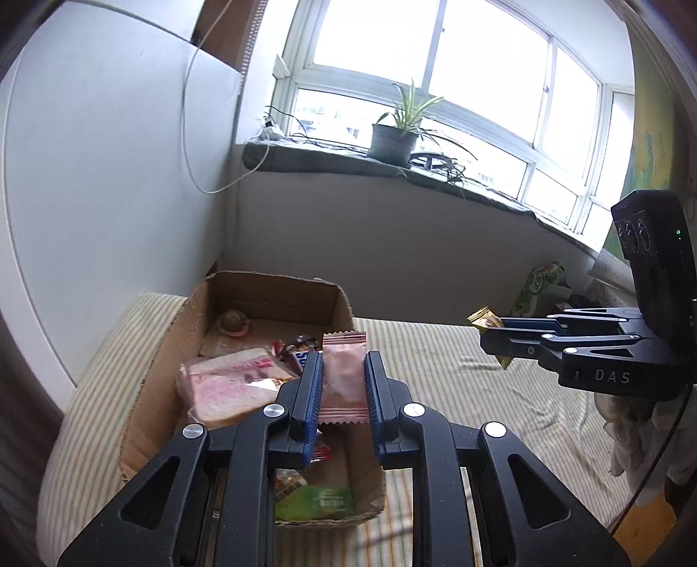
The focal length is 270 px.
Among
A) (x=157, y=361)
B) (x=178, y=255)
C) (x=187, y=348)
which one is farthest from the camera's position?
(x=178, y=255)

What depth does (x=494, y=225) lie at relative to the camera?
75.1 cm

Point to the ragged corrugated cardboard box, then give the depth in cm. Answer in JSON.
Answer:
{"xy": [192, 319], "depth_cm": 24.6}

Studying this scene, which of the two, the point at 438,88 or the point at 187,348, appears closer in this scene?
the point at 187,348

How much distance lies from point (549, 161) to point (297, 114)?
1674 millimetres

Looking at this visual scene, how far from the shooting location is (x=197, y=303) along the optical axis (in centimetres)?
26.0

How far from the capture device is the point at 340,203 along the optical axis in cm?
69.4

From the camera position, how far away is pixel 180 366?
0.209 meters

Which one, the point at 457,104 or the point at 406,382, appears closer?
the point at 406,382

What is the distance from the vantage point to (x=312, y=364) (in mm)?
109

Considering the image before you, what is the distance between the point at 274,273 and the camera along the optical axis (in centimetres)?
78.9

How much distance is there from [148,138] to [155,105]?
4.8 centimetres

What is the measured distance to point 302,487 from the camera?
14.6 centimetres

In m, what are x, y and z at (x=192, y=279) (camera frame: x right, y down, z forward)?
(-0.339, -0.023, 0.535)

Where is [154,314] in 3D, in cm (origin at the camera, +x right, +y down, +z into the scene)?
(-24.7, 3.2, 28.6)

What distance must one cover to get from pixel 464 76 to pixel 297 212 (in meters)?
1.374

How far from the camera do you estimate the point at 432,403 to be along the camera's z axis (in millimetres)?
270

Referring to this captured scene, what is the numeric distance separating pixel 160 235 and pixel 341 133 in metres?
1.193
